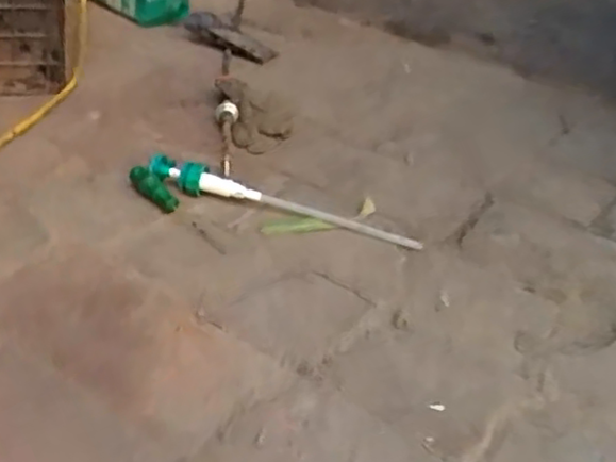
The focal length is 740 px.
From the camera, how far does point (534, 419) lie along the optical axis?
56.9 centimetres

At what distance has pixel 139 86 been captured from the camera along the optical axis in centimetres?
97.8

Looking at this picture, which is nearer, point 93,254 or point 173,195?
point 93,254

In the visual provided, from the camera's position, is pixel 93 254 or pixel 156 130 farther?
pixel 156 130

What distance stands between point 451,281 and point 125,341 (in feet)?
0.955

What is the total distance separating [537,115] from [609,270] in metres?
0.352

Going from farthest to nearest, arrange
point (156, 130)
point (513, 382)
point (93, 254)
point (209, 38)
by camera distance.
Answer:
point (209, 38) > point (156, 130) > point (93, 254) > point (513, 382)

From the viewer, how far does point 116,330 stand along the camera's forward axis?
0.586 metres

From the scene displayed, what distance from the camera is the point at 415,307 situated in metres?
0.652

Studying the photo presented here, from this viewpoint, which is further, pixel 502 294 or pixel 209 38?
pixel 209 38

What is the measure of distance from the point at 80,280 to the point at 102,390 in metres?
0.129

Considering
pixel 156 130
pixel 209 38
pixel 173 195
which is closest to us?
pixel 173 195

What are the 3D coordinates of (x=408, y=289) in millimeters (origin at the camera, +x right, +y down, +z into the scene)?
(83, 50, 670)

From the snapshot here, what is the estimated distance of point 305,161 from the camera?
856 millimetres

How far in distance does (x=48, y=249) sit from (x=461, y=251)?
38.3 cm

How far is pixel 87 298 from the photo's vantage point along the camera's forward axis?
60.9 cm

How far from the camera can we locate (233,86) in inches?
37.23

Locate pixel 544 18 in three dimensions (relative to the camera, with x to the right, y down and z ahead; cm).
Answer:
(35.5, -32.9, 122.4)

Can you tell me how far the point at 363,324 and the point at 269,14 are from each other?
0.765m

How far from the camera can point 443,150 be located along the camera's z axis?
0.842 m

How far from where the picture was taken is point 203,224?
724mm

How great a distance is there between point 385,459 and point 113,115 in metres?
0.555

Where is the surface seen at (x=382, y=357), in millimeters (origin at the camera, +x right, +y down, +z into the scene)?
(55, 99, 607)
